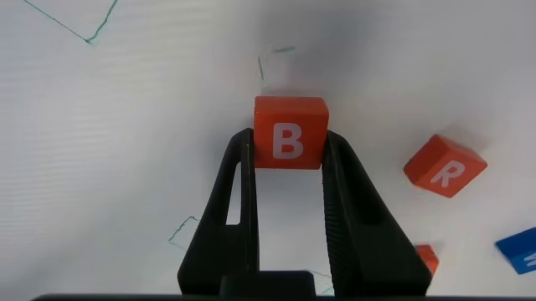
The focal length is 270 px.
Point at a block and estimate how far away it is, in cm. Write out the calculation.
Pixel: (291, 117)
Edges: (254, 132), (326, 132)
Size in the image = 326 − 254 = 72 px
Real size ≈ 3.1 cm
Distance = focal length × real size ÷ size in the image = 270 × 3.1 ÷ 72 = 11.6 cm
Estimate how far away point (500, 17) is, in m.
0.122
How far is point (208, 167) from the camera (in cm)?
16.8
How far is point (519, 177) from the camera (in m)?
0.176
